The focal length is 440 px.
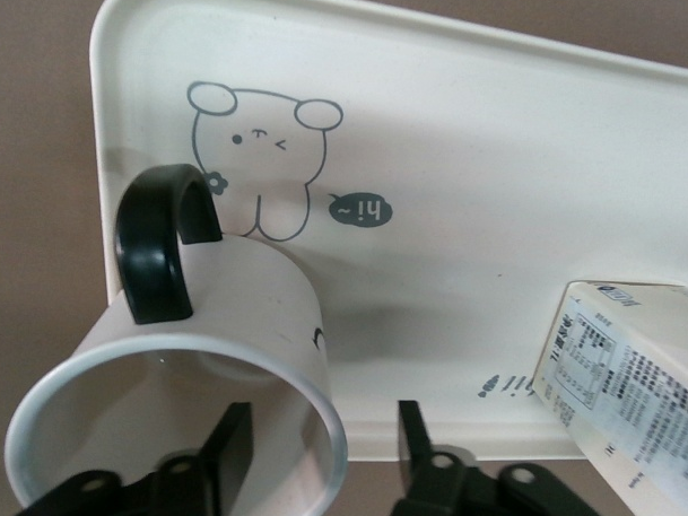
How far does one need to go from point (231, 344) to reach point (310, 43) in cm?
11.5

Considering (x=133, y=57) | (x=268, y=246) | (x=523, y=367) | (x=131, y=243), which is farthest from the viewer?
(x=523, y=367)

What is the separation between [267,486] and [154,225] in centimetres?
10.6

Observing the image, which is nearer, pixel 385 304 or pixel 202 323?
pixel 202 323

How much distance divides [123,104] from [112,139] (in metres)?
0.014

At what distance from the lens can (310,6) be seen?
15.8 cm

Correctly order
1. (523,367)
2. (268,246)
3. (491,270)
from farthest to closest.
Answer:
(523,367) → (491,270) → (268,246)

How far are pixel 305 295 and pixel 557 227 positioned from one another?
0.125 m

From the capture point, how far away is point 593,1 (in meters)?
0.170

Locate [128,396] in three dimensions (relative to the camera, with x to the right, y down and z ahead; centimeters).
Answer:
(-8.5, 5.5, 17.3)

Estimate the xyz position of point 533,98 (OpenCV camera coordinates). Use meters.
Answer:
(0.080, -0.067, 0.181)

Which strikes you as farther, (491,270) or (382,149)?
(491,270)

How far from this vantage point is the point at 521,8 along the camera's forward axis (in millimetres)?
168

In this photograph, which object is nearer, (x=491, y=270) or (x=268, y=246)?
(x=268, y=246)

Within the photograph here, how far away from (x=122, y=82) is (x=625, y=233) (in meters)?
0.234

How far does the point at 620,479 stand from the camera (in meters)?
0.187

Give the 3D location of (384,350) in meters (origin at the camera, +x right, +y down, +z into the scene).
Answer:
(0.021, 0.048, 0.225)

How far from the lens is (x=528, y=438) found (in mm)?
265

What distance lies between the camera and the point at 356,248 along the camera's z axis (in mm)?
200

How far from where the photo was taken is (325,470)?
13.9 centimetres

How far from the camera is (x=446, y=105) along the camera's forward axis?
0.178 m

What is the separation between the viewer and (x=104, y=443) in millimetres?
155

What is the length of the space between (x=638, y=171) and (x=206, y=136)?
0.638 ft
